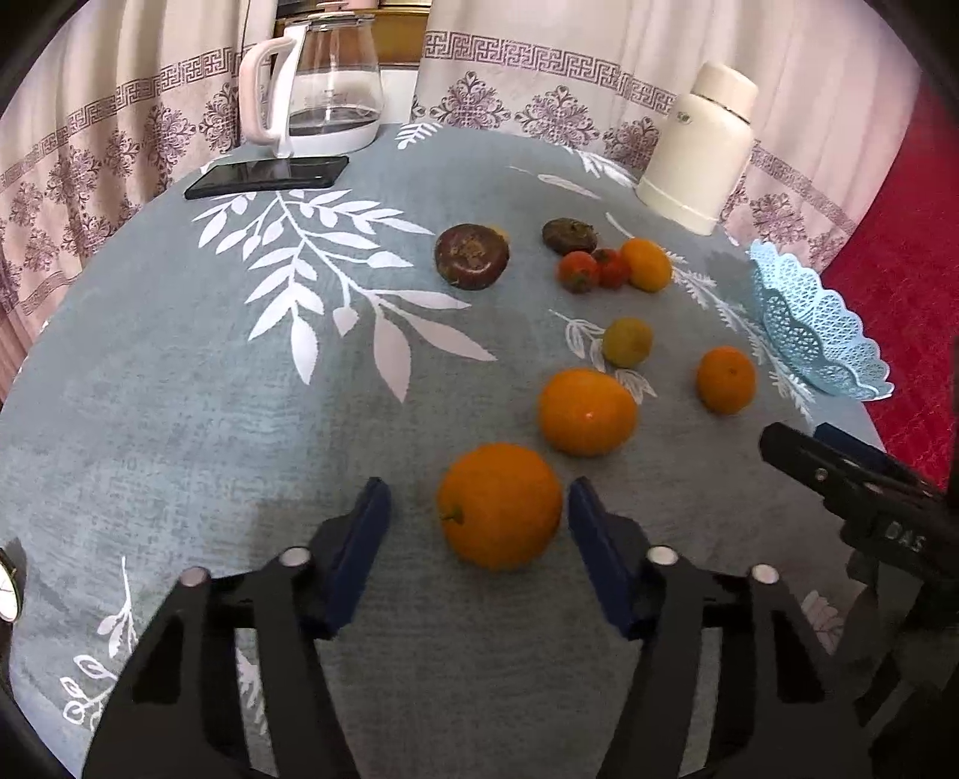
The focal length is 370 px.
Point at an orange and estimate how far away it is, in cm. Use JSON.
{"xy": [501, 496], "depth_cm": 10.0}
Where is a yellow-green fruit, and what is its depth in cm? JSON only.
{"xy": [627, 342], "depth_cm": 18.1}
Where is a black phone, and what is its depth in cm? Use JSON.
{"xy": [298, 171], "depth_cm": 28.1}
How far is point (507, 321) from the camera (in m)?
0.200
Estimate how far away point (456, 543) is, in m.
0.104
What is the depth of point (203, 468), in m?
0.113
